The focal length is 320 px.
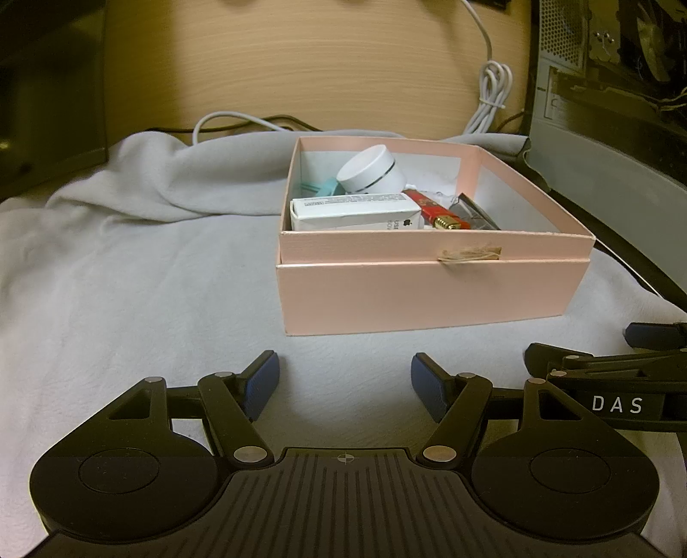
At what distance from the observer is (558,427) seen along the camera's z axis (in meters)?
0.06

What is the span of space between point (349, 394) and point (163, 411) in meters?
0.10

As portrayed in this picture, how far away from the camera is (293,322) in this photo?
0.581ft

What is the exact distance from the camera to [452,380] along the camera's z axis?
0.10 metres

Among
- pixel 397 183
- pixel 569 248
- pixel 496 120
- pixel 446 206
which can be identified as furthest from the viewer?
pixel 496 120

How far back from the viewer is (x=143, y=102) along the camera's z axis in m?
0.34

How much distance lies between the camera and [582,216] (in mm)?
300

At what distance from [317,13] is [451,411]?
47.2cm

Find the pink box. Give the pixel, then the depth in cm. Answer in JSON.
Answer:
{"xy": [430, 292], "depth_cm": 17.3}

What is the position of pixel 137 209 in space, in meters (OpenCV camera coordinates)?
(-0.225, -0.082, 0.285)

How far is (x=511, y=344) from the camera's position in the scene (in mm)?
181

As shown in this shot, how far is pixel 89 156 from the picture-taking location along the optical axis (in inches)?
9.54

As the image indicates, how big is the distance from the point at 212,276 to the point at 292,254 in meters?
0.11

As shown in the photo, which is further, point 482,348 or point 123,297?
point 123,297

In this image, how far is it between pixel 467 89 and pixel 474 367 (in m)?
0.44

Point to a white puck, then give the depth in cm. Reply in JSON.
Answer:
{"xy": [372, 170], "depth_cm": 26.5}

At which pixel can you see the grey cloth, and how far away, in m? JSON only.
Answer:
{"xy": [129, 279], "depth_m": 0.219}

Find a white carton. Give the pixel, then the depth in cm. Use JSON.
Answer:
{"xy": [357, 213], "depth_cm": 16.6}

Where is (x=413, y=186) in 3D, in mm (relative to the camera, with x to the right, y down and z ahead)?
(72, -106, 329)

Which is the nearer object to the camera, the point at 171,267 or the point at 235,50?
the point at 171,267

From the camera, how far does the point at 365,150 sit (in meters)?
0.28
